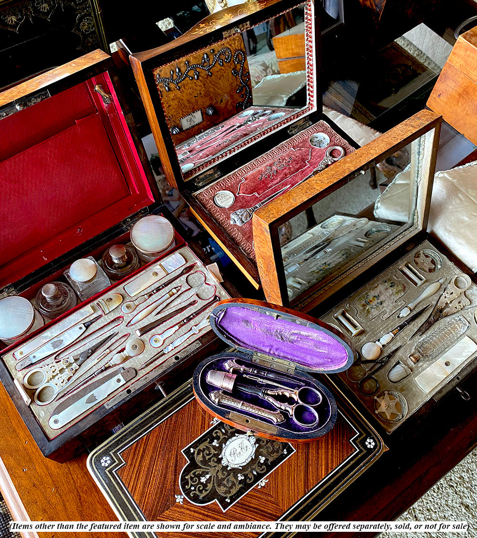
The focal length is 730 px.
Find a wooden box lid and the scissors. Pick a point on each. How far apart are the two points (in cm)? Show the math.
Wooden box lid: pixel (206, 467), depth ~ 61.6 cm
Scissors: pixel (54, 373), depth ~ 65.4 cm
Difference across the image ~ 15.6 cm
Depth difference = 65.4 - 61.6 = 3.8 cm
Straight-line distance = sqrt(difference across the image**2 + depth difference**2) = sqrt(15.6**2 + 3.8**2) = 16.1 cm
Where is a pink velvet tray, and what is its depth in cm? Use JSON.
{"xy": [270, 179], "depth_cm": 73.4}
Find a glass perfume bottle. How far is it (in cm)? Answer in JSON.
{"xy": [87, 277], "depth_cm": 67.8}
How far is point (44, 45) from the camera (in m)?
0.757
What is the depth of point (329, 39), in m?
0.818
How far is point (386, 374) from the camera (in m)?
0.648
